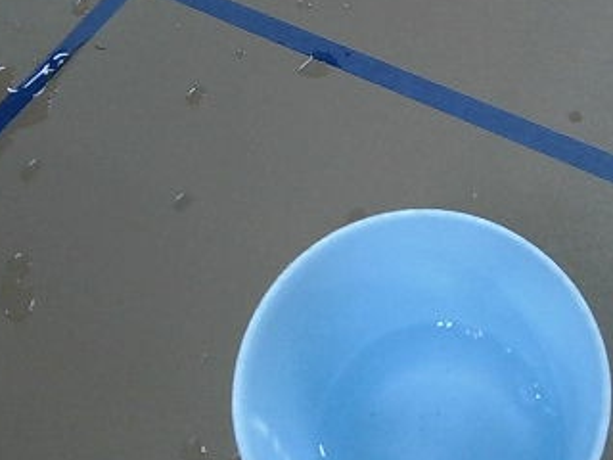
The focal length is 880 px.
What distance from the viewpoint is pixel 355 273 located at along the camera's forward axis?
213mm

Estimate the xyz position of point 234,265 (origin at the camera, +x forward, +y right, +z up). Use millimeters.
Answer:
(295, -23, -11)

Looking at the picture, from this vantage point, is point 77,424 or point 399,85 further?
point 399,85

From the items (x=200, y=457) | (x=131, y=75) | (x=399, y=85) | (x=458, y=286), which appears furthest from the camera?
(x=131, y=75)

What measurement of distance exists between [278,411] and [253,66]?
15.7cm

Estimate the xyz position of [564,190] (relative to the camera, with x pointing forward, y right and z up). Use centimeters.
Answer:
(28.3, 8.4, 1.3)

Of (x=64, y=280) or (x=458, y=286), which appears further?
(x=64, y=280)

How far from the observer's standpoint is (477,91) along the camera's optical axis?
1.007ft

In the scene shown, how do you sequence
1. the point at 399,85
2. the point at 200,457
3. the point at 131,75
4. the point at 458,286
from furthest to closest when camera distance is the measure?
the point at 131,75 > the point at 399,85 > the point at 200,457 > the point at 458,286

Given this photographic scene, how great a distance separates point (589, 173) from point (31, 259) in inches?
7.44

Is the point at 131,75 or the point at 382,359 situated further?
the point at 131,75

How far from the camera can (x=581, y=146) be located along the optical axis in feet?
0.948

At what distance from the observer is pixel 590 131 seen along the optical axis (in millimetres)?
291

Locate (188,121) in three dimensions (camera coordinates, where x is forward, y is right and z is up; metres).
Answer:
(0.326, -0.043, 0.040)

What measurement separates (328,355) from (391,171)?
0.088 meters

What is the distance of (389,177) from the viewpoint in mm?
299

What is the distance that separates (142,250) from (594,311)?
14.8cm

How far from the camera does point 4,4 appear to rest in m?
0.372

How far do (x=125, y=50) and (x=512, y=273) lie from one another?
20.2 centimetres

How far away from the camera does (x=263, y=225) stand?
300mm

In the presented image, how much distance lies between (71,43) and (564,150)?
7.72 inches

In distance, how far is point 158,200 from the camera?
313 millimetres

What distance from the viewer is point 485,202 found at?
0.287m
